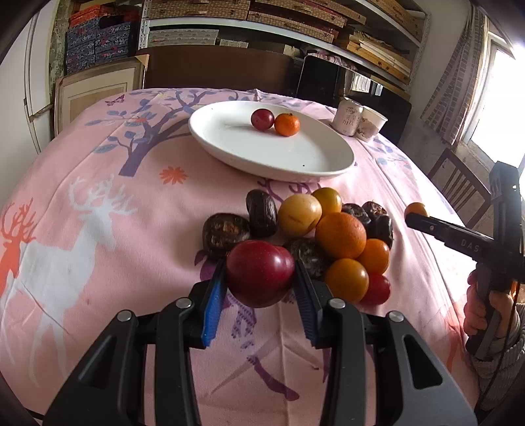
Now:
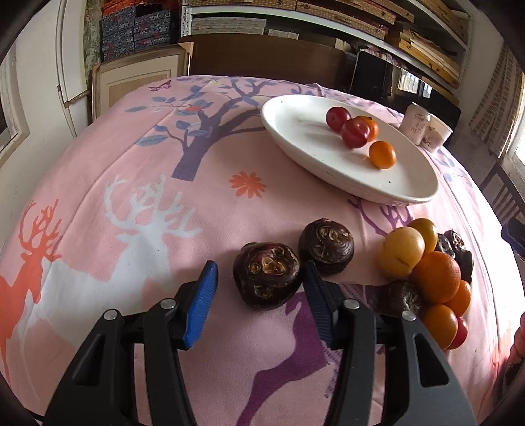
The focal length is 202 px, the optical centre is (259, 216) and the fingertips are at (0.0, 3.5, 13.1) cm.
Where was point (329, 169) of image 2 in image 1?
[239, 158]
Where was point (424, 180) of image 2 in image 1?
[336, 159]
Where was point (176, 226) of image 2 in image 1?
[119, 208]
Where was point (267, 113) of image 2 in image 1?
[194, 120]
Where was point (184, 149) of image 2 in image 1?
[129, 154]
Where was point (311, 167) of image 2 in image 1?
[226, 159]
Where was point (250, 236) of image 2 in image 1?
[171, 210]
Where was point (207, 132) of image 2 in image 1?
[148, 139]
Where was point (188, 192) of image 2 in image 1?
[129, 184]
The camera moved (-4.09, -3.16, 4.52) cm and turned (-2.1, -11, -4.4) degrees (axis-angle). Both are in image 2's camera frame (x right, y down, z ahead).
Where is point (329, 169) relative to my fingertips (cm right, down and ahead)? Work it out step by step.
Same point in image 1: (239, 158)
Lens distortion: too large to triangulate
Depth: about 15.2 cm
Right of the camera: about 5.6 cm
Down from the camera: about -3.8 cm
Offset = (right, down, depth) - fingertips = (5.6, -3.8, 15.2) - (0.0, 3.5, 13.1) = (5.6, -7.3, 2.1) cm
Between the fingers? no
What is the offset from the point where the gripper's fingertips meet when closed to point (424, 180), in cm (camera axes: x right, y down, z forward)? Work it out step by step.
Same point in image 1: (336, 159)
Lens distortion: too large to triangulate
Depth: about 20.2 cm
Right of the camera: about 22.3 cm
Down from the camera: about -4.9 cm
Offset = (right, down, depth) - fingertips = (22.3, -4.9, 20.2) - (0.0, 3.5, 13.1) = (22.3, -8.4, 7.1) cm
Between the fingers? no
